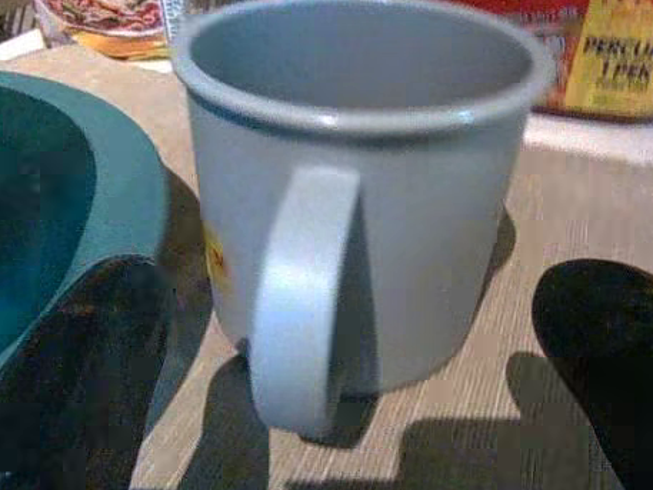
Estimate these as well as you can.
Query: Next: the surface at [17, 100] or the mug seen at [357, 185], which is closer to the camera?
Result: mug seen at [357, 185]
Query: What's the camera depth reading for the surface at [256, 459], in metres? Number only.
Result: 0.130
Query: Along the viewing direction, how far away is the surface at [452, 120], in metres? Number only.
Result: 0.099
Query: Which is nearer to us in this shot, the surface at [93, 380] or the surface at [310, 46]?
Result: surface at [93, 380]
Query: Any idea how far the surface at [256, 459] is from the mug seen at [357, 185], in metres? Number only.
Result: 0.068
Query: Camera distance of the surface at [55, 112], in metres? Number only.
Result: 0.196
